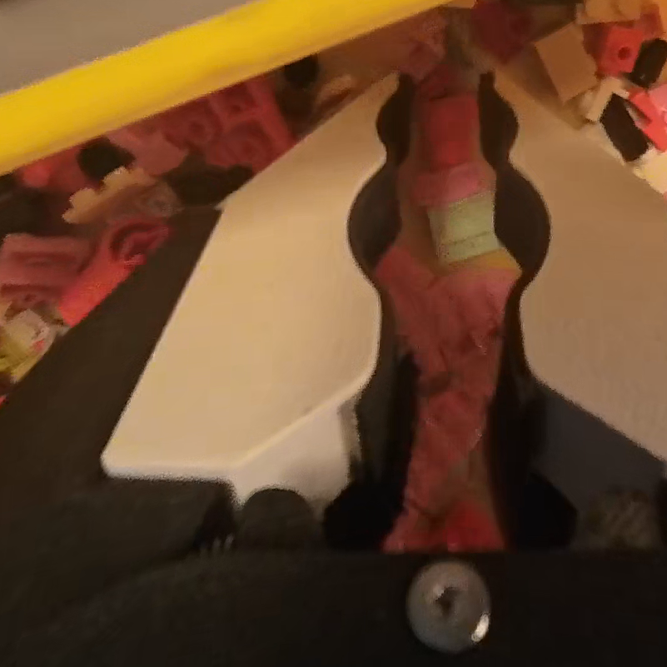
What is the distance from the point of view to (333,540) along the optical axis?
18.0 cm

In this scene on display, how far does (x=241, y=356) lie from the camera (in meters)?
0.080

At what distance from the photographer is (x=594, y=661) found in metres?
0.053

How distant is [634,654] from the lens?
5.3 cm

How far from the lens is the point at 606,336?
7.5 centimetres

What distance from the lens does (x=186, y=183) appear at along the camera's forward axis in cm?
15.4

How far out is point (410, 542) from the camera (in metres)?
0.198

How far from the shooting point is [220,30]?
2.09 inches

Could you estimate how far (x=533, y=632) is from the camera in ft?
0.179
